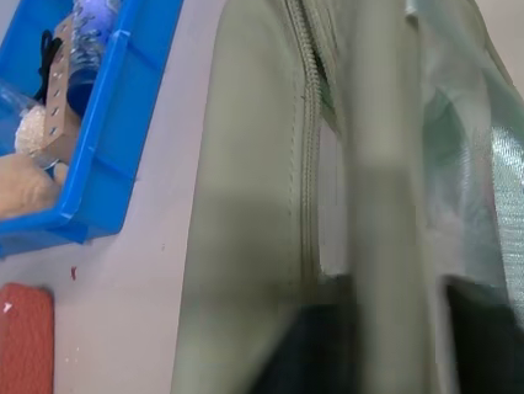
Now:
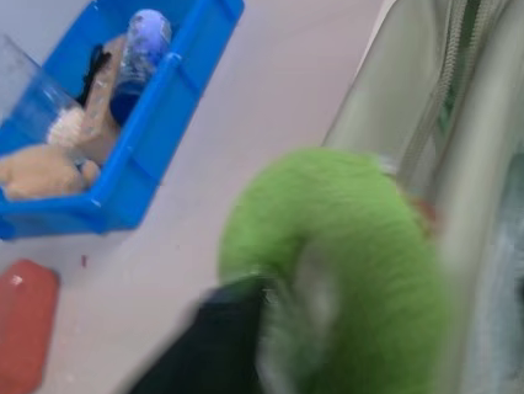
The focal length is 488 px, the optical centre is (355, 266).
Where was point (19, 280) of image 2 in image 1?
[8, 306]
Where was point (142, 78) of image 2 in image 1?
[95, 63]
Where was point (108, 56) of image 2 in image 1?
[59, 41]
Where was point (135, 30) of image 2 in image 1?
[80, 7]
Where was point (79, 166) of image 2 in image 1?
[50, 172]
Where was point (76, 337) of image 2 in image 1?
[79, 357]
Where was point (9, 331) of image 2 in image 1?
[7, 363]
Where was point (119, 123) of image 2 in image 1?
[80, 118]
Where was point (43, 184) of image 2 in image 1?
[14, 198]
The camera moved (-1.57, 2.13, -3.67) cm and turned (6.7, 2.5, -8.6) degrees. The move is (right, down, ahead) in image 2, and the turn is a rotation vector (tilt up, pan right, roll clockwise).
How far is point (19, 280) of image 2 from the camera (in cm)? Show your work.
Same point in image 1: (8, 306)
Lens distortion: too large to triangulate
Estimated depth ≈ 40.4 cm
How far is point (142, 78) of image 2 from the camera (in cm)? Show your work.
Same point in image 1: (95, 63)
Lens distortion: small
Corrected for the turn = (95, 63) rotated by (-6.7, -2.5, 8.6) degrees = (108, 87)
Disparity in x = 108 - 142 = -34 px
Pixels from centre = 108 - 355 = -247 px
Depth = (focal length · move right - pixels from centre · move ahead) / disparity = (488 · (-1.57) - (-247) · (-3.67)) / (-34) = (-766.16 - 906.49) / (-34) = -1672.65 / (-34) = 49.2 cm
